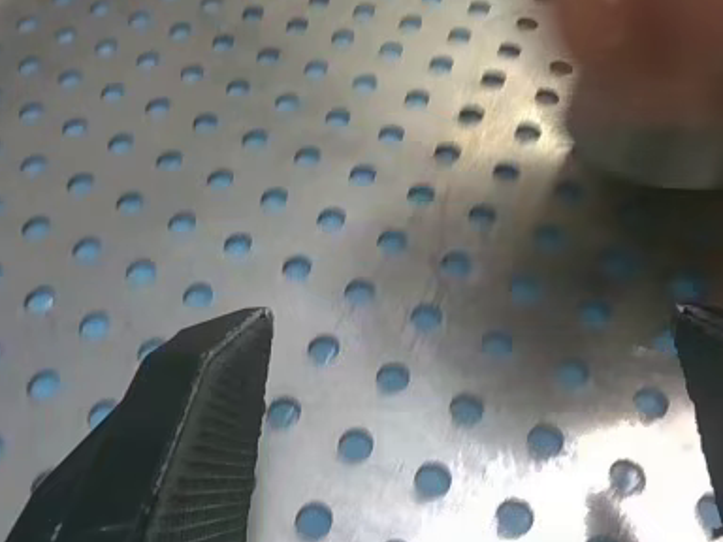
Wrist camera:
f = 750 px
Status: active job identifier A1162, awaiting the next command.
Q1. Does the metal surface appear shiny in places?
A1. Yes, the metal surface reflects bright light in places.

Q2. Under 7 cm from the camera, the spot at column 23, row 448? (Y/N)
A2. N.

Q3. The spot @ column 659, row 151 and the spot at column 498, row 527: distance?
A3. 8.8 cm.

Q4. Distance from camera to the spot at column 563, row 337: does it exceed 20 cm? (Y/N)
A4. N.

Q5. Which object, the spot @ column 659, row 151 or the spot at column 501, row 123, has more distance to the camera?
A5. The spot at column 501, row 123.

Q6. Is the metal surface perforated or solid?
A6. Perforated

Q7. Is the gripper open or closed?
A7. The gripper is open.

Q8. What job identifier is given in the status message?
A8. A1162

